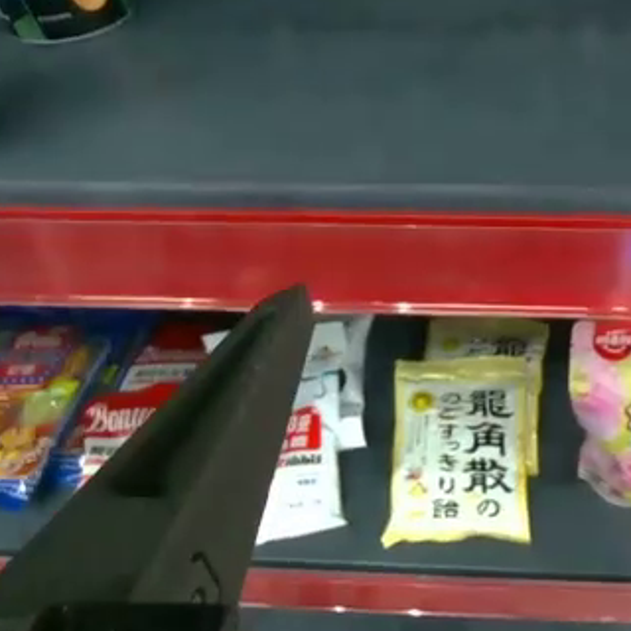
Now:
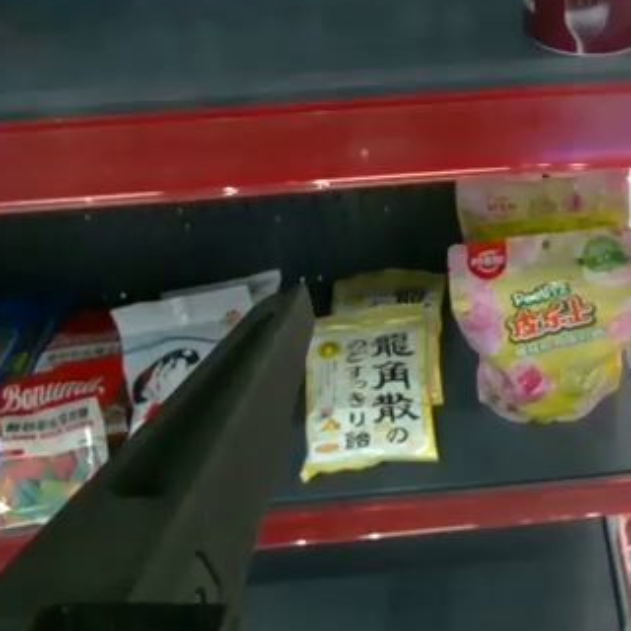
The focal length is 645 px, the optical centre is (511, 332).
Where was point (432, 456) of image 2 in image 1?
[524, 536]
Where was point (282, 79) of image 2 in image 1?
[447, 182]
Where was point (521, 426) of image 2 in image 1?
[623, 511]
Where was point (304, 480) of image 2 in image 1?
[385, 545]
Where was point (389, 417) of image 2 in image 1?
[481, 486]
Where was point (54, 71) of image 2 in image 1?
[179, 143]
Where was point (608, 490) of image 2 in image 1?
out of view
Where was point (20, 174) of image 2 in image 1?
[130, 268]
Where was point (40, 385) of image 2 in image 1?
[127, 408]
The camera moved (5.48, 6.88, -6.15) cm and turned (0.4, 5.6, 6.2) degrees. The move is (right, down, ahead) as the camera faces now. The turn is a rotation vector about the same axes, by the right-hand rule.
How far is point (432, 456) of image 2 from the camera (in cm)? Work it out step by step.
Match in image 1: (524, 536)
Lens distortion: small
Corrected for the turn = (524, 536) rotated by (-0.4, -5.6, -6.2) degrees = (483, 542)
Disparity in y = 542 - 456 = 86 px
Pixels from centre = 542 - 332 = 210 px
Depth = (focal length * move down - pixels from centre * move ahead) / disparity = (645 * 6.88 - 210 * (-6.15)) / 86 = (4437.6 - (-1291.5)) / 86 = 5729.1 / 86 = 66.6 cm
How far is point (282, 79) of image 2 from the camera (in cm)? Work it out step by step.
Match in image 1: (447, 182)
Lens distortion: small
Corrected for the turn = (447, 182) rotated by (-0.4, -5.6, -6.2) degrees = (367, 196)
Disparity in y = 196 - 79 = 117 px
Pixels from centre = 196 - 332 = -136 px
Depth = (focal length * move down - pixels from centre * move ahead) / disparity = (645 * 6.88 - (-136) * (-6.15)) / 117 = (4437.6 - 836.4) / 117 = 3601.2 / 117 = 30.8 cm
